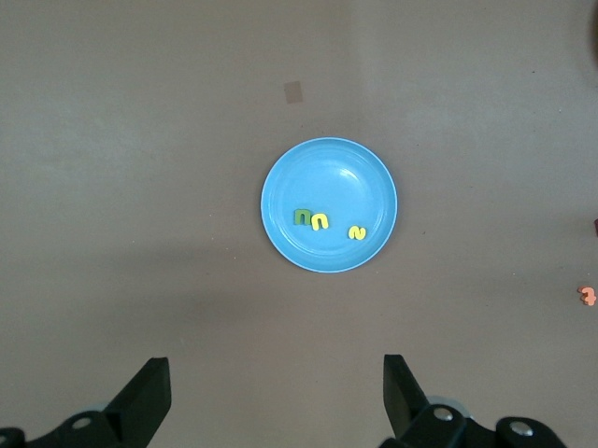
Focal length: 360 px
The distance from the camera to the blue plate at pixel [331, 176] is 21.2 inches.
The estimated width of the blue plate at pixel [331, 176] is 7.8 inches.
